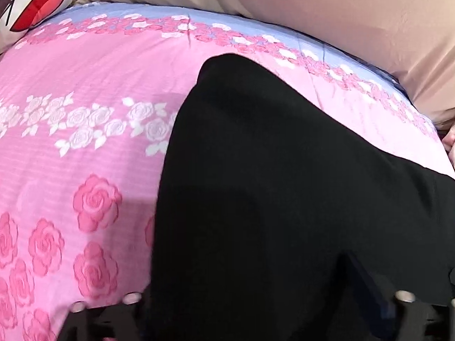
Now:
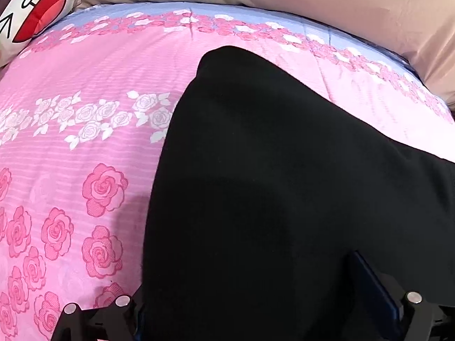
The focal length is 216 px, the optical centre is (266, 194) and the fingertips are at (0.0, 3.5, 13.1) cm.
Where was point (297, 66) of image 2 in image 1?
[292, 82]
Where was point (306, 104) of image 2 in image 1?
[304, 115]
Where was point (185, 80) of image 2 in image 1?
[183, 89]
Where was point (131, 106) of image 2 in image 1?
[126, 114]
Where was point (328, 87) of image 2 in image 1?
[321, 105]
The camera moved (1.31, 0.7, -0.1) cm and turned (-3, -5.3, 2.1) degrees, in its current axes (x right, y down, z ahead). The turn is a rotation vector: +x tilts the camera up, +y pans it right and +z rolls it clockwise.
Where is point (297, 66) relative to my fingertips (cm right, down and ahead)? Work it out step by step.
Match in image 1: (292, 82)
Lens distortion: too large to triangulate
Depth ≈ 26.7 cm
Right of the camera ≈ 4.4 cm
Down from the camera ≈ -18.3 cm
Offset = (right, down, depth) - fingertips = (4.4, -18.3, 26.7) - (0.0, 3.5, 13.1) = (4.4, -21.8, 13.6) cm
If I closed now, would that point be between the fingertips? no
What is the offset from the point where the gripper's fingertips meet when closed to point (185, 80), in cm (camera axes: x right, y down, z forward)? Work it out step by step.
Match in image 1: (183, 89)
Lens distortion: significant, but it mostly cancels in the depth
Without the rotation = (183, 89) rotated by (3, 5.3, -2.1) degrees = (199, 81)
Disparity in x = 199 - 185 = 14 px
Pixels from centre = 199 - 266 = -67 px
Depth = (focal length · move right - pixels from centre · move ahead) / disparity = (216 · 1.31 - (-67) · (-0.1)) / 14 = (282.96 - 6.7) / 14 = 276.26 / 14 = 19.7 cm
Right of the camera ≈ -8.7 cm
Down from the camera ≈ -12.3 cm
Offset = (right, down, depth) - fingertips = (-8.7, -12.3, 19.7) - (0.0, 3.5, 13.1) = (-8.7, -15.8, 6.6) cm
If I closed now, would that point be between the fingertips? no
